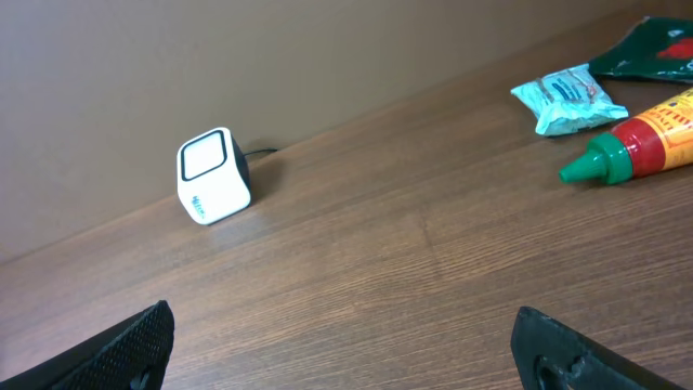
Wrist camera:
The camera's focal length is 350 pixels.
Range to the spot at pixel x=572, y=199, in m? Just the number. 0.291
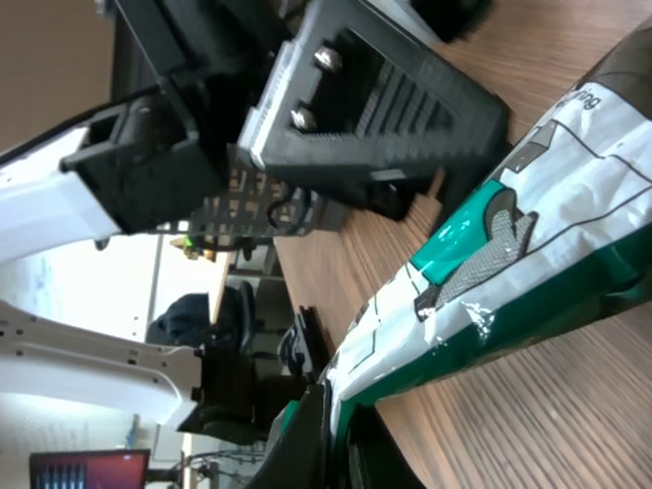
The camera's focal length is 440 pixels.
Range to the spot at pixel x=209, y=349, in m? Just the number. 0.469
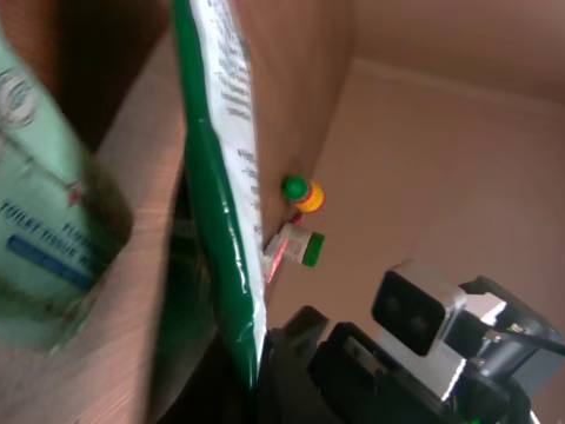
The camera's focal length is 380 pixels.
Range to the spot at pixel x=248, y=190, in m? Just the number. 0.082
